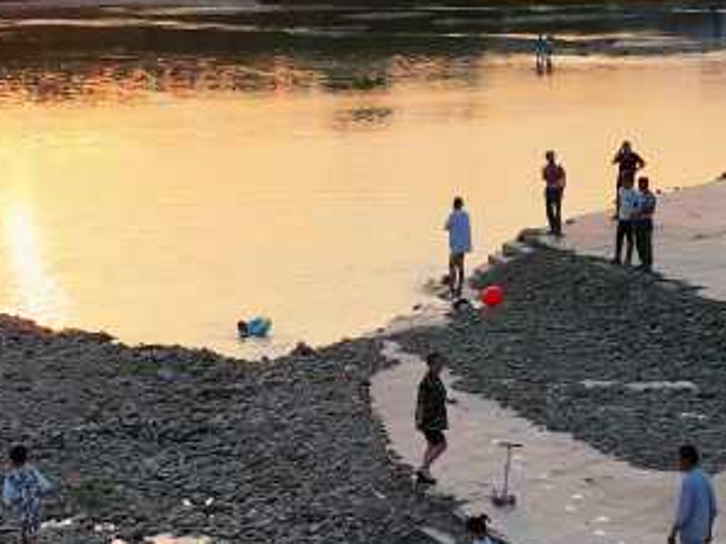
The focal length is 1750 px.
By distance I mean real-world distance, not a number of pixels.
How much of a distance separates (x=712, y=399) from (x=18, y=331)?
1117 centimetres

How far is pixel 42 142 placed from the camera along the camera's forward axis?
170ft

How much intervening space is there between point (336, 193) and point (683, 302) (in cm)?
1770

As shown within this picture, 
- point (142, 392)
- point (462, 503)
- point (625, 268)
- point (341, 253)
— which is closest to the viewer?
point (462, 503)

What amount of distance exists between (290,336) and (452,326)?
2854mm

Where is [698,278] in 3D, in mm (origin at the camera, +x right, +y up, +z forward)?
(5202, -94, 27070)

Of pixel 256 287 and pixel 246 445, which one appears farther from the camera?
pixel 256 287

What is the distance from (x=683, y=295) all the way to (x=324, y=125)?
101 feet

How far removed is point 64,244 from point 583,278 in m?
12.7

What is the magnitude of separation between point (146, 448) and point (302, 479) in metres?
2.48

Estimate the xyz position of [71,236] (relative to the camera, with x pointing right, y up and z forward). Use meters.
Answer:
(-6.10, 0.74, 36.81)

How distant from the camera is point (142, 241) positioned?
36213 mm

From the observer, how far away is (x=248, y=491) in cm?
1906

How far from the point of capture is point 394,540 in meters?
17.3

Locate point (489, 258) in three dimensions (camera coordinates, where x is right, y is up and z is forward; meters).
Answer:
(2.29, 0.24, 31.73)

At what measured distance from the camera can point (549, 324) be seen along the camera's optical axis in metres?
25.8

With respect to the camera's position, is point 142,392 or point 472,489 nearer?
point 472,489

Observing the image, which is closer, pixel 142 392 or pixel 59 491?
pixel 59 491

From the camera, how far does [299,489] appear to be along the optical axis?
19.0 metres

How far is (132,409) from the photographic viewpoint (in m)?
22.4

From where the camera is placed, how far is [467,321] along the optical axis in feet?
86.4

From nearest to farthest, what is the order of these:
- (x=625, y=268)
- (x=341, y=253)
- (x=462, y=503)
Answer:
(x=462, y=503), (x=625, y=268), (x=341, y=253)

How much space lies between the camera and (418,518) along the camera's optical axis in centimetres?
1771
